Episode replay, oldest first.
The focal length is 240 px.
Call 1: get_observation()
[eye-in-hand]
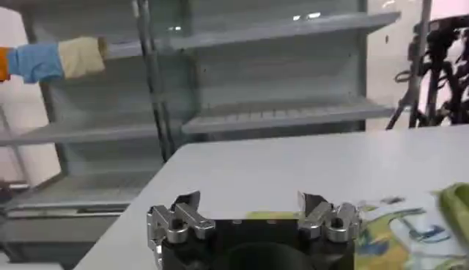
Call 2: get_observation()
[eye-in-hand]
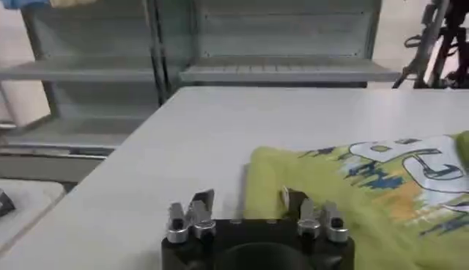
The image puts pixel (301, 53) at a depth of 1.30 meters.
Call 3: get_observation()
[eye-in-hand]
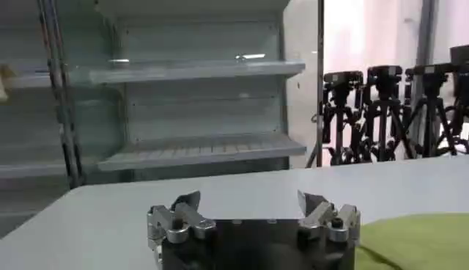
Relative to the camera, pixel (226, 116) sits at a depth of 1.39 meters.
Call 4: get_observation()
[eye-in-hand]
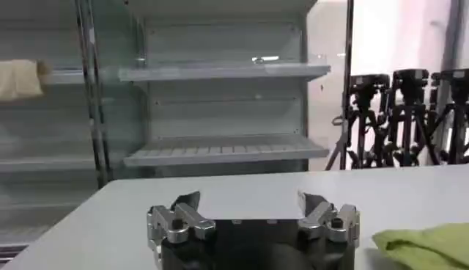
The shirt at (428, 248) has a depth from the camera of 0.28 meters.
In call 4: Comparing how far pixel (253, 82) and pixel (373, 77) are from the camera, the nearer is pixel (373, 77).
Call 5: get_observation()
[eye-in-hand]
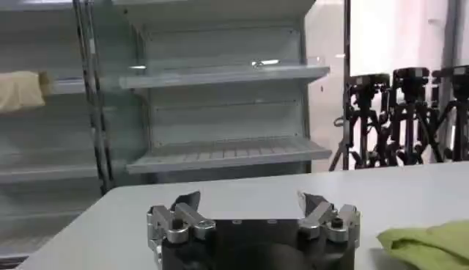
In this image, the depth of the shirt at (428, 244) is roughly 0.27 meters.
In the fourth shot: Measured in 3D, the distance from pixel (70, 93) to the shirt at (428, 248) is 1.57 meters.
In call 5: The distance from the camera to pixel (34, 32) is 1.22 meters.
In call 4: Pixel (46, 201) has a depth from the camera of 1.38 meters.
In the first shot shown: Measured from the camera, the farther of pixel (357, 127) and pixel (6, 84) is pixel (6, 84).
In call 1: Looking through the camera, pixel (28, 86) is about 1.66 meters away.
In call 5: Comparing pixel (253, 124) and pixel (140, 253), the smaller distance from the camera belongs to pixel (140, 253).
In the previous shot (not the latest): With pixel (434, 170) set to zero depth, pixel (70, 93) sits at 0.70 meters.
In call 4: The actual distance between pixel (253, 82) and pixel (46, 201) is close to 1.36 meters.
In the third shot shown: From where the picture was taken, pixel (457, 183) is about 0.49 meters away.
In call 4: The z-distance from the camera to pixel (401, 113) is 1.21 meters.
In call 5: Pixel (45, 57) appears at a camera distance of 1.30 meters.
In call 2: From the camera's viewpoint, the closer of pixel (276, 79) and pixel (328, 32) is pixel (276, 79).
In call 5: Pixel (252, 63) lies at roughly 1.39 meters from the camera.
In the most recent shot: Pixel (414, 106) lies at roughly 1.24 meters from the camera.
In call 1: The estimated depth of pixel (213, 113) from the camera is 1.27 meters.
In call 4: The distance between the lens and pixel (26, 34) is 1.27 meters.
